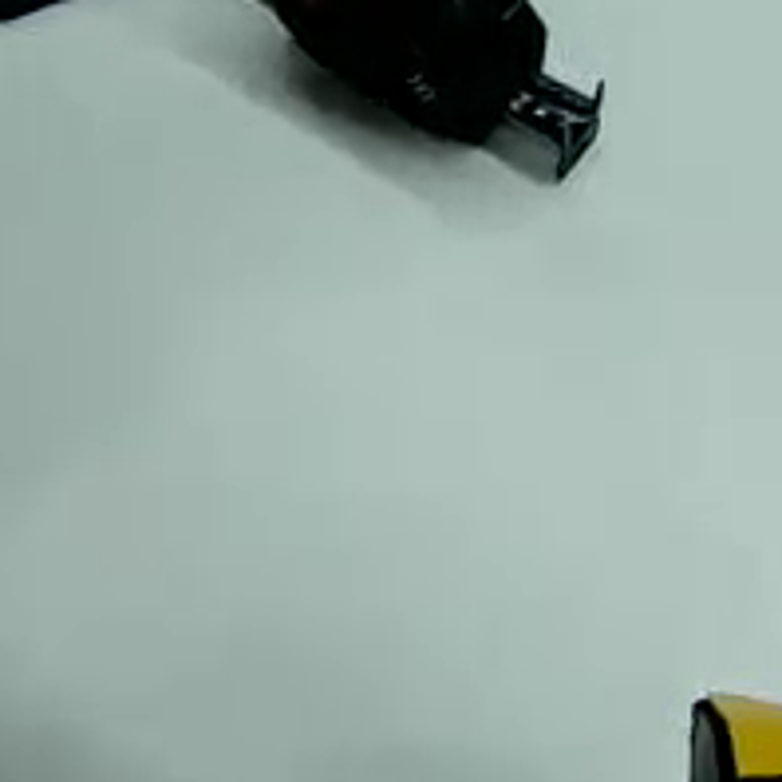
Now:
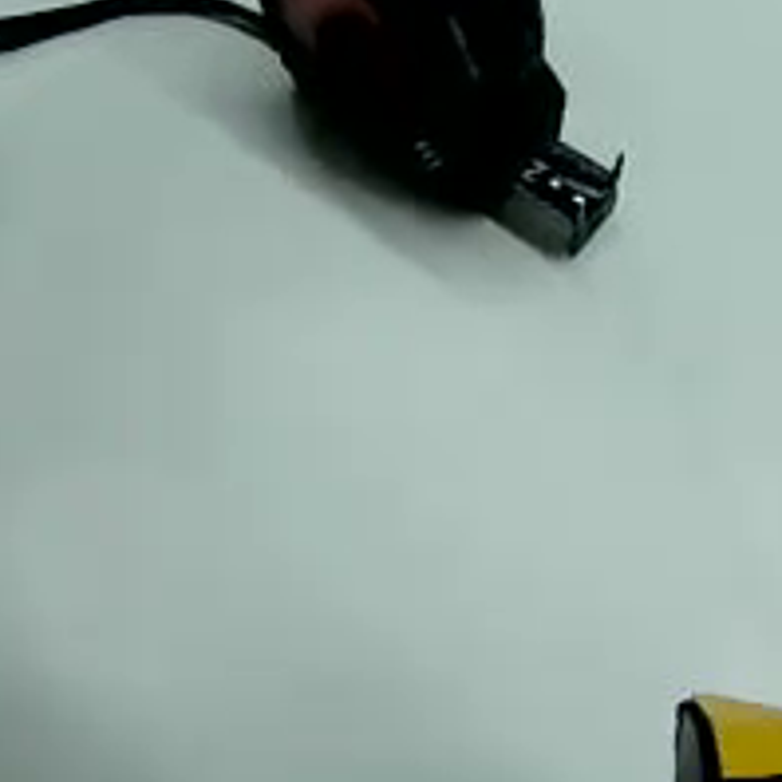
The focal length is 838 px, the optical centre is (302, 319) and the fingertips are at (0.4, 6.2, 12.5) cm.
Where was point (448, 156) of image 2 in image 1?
[440, 89]
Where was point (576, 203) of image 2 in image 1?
[561, 128]
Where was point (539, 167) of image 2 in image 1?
[525, 98]
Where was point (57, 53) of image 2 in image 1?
[56, 19]
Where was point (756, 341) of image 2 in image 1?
[737, 256]
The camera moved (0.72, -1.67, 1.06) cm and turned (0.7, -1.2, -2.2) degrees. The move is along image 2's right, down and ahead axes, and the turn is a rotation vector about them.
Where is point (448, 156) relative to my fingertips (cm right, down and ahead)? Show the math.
Same point in image 1: (440, 89)
Lens distortion: too large to triangulate
Depth by eye ≈ 22.1 cm
Right of the camera = (x - centre x) × depth / focal length = (448 - 302) × 22.1 / 838 = 3.9 cm
Down from the camera = (y - centre y) × depth / focal length = (156 - 319) × 22.1 / 838 = -4.3 cm
Offset = (right, down, depth) - fingertips = (3.9, -4.3, 22.1) - (0.4, 6.2, 12.5) = (3.5, -10.5, 9.6) cm
If I closed now, would that point be between the fingertips? no
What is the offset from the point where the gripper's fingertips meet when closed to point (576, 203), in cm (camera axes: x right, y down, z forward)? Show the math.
Same point in image 1: (561, 128)
Lens distortion: noticeable, but triangulation still works here
With the camera's turn undone = (561, 128) rotated by (-0.7, 1.2, 2.2) degrees = (587, 148)
Shift in y = 148 - 203 = -55 px
Pixels from centre = 148 - 319 = -171 px
Depth = (focal length × move down - pixels from centre × move ahead) / shift = (838 × (-1.67) - (-171) × 1.06) / (-55) = (-1399.46 - (-181.26)) / (-55) = -1218.2 / (-55) = 22.1 cm
Right of the camera ≈ 7.6 cm
Down from the camera ≈ -3.2 cm
Offset = (right, down, depth) - fingertips = (7.6, -3.2, 22.1) - (0.4, 6.2, 12.5) = (7.2, -9.4, 9.6) cm
If I closed now, would that point be between the fingertips? no
